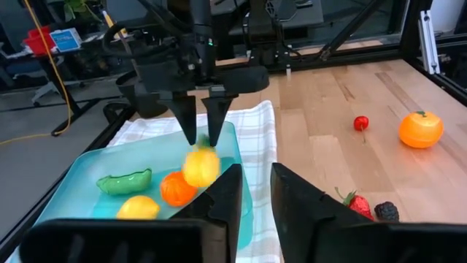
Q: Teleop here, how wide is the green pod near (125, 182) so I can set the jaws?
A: Maybe 1 inch.
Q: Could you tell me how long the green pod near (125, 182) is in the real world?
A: around 3 inches
